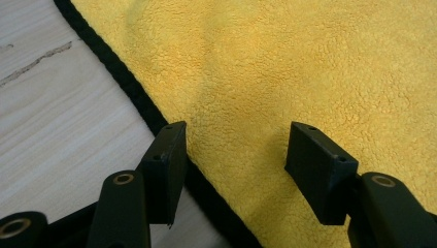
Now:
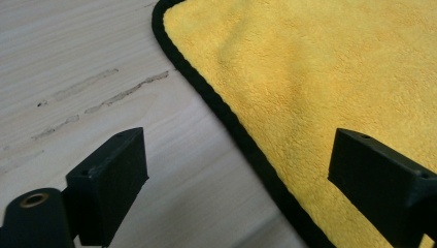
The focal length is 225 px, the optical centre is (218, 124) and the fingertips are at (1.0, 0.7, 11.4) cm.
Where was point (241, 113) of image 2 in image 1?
[147, 80]
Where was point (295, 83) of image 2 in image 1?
[209, 41]
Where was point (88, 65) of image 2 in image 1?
out of view
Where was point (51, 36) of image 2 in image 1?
out of view
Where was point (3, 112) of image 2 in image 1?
out of view
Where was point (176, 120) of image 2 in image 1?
[78, 95]
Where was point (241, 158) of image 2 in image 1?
[146, 130]
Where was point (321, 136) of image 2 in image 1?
[232, 98]
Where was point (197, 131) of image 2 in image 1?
[100, 105]
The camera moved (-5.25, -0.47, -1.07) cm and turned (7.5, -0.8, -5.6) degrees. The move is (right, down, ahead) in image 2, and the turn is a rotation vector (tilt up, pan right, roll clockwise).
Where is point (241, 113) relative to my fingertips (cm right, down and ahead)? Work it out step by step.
In image 1: (147, 80)
Lens distortion: small
Corrected for the turn = (147, 80) rotated by (-7.5, 0.8, 5.6) degrees = (155, 104)
Shift in x = 155 - 241 = -86 px
Pixels from centre = 155 - 218 = -63 px
Depth = (focal length * move right - pixels from centre * move ahead) / shift = (225 * (-5.25) - (-63) * (-1.07)) / (-86) = (-1181.25 - 67.41) / (-86) = -1248.66 / (-86) = 14.5 cm
Right of the camera = (x - centre x) * depth / focal length = (241 - 218) * 14.5 / 225 = 1.5 cm
Down from the camera = (y - centre y) * depth / focal length = (113 - 124) * 14.5 / 225 = -0.7 cm
Offset = (right, down, depth) - fingertips = (1.5, -0.7, 14.5) - (1.0, 0.7, 11.4) = (0.5, -1.4, 3.1) cm
Between the fingers? no
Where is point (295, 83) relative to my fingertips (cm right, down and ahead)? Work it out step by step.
In image 1: (209, 41)
Lens distortion: small
Corrected for the turn = (209, 41) rotated by (-7.5, 0.8, 5.6) degrees = (219, 73)
Shift in x = 219 - 295 = -76 px
Pixels from centre = 219 - 218 = 1 px
Depth = (focal length * move right - pixels from centre * move ahead) / shift = (225 * (-5.25) - 1 * (-1.07)) / (-76) = (-1181.25 - (-1.07)) / (-76) = -1180.18 / (-76) = 15.5 cm
Right of the camera = (x - centre x) * depth / focal length = (295 - 218) * 15.5 / 225 = 5.3 cm
Down from the camera = (y - centre y) * depth / focal length = (83 - 124) * 15.5 / 225 = -2.8 cm
Offset = (right, down, depth) - fingertips = (5.3, -2.8, 15.5) - (1.0, 0.7, 11.4) = (4.3, -3.5, 4.1) cm
Between the fingers? no
